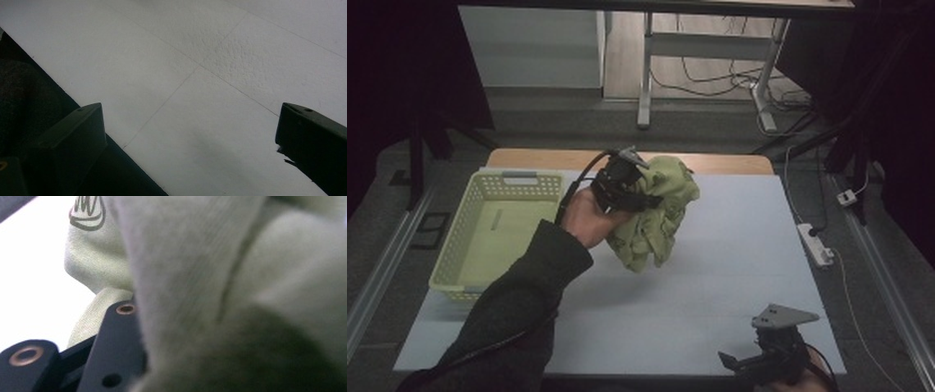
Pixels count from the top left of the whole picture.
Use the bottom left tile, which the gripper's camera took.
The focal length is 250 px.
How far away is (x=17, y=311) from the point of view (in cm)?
30.5

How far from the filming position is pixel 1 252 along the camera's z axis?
34.7 centimetres

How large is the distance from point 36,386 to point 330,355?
64 millimetres

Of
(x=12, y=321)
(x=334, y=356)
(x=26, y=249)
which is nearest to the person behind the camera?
(x=334, y=356)

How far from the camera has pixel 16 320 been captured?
299 millimetres

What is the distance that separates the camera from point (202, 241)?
5.5cm

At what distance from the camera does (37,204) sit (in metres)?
0.39

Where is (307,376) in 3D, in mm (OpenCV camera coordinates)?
(27, 17, 48)

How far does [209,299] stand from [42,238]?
36.6 centimetres

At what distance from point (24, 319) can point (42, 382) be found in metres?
0.28

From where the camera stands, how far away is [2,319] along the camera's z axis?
0.987 feet

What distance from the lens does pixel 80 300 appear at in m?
0.31

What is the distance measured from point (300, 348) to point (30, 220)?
1.375ft

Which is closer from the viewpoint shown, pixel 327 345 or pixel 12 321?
pixel 327 345

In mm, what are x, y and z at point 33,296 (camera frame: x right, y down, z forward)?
(-172, 4, 313)

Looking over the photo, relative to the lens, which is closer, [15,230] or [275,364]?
[275,364]

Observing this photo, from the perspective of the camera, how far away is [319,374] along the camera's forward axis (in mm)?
48

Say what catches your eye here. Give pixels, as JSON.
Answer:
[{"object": "green cloth", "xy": [246, 274]}]
